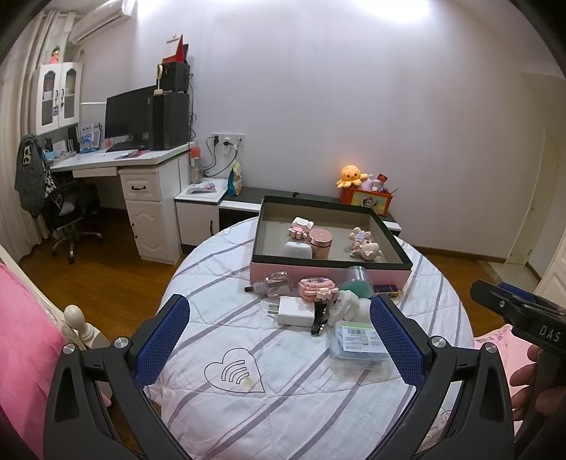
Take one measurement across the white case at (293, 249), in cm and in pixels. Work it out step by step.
Real size: about 4.6 cm
Opposite edges: (282, 248), (311, 251)
Size in pixels = sqrt((311 - 282)^2 + (251 - 248)^2) = 29 px
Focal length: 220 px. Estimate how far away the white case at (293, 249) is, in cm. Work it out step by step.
Distance = focal length * real size / size in pixels = 220 * 4.6 / 29 = 34.9 cm
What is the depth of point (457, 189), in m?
1.405
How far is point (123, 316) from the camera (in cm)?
92.0
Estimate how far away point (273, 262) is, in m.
0.318
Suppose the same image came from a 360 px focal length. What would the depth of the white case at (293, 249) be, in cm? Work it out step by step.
Distance = focal length * real size / size in pixels = 360 * 4.6 / 29 = 57.1 cm
